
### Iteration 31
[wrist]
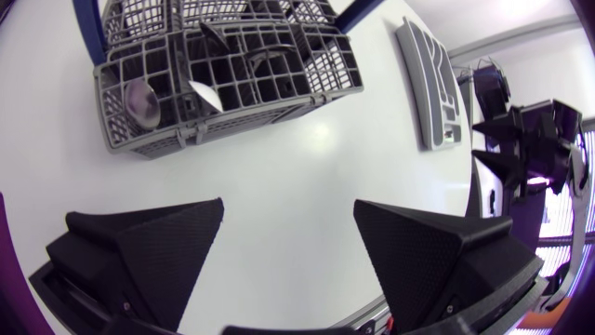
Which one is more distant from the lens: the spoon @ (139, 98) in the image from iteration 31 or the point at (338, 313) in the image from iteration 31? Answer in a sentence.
The point at (338, 313) in the image from iteration 31 is further.

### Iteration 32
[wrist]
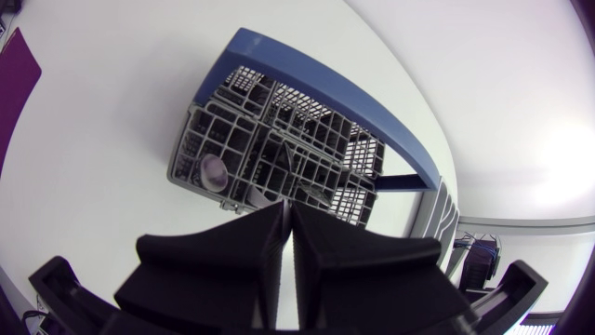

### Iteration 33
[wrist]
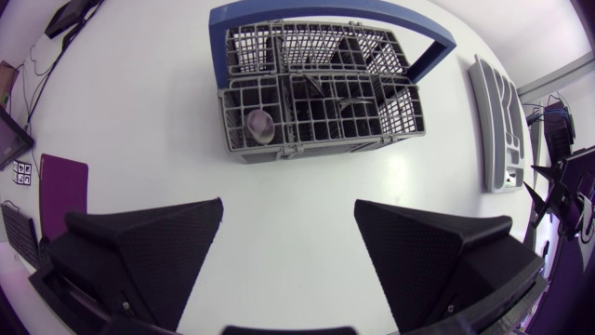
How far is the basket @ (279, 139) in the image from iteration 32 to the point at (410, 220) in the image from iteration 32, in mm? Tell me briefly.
Around 486 mm, point to point.
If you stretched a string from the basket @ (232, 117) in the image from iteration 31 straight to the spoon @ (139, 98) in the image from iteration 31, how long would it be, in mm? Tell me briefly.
Straight line: 61 mm.
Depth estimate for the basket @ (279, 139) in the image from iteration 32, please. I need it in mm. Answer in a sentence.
That's 188 mm.
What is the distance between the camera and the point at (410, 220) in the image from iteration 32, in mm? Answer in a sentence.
It's about 479 mm away.
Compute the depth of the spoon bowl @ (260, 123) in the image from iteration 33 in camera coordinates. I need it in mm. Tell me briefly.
Somewhere near 163 mm.
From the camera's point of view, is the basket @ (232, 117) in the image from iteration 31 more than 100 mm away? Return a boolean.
true
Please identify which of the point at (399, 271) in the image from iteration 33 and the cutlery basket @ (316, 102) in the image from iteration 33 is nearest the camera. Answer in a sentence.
That's the point at (399, 271) in the image from iteration 33.
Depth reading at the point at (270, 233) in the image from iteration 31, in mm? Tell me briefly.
Approximately 255 mm.
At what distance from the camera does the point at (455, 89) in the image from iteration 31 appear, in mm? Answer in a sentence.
The depth is 525 mm.
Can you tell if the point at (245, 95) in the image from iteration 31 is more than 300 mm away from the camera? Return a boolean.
false
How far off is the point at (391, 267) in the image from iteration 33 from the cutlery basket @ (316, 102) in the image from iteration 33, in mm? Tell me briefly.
Straight line: 161 mm.
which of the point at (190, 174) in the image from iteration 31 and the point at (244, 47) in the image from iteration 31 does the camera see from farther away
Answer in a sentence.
The point at (190, 174) in the image from iteration 31 lies farther out.
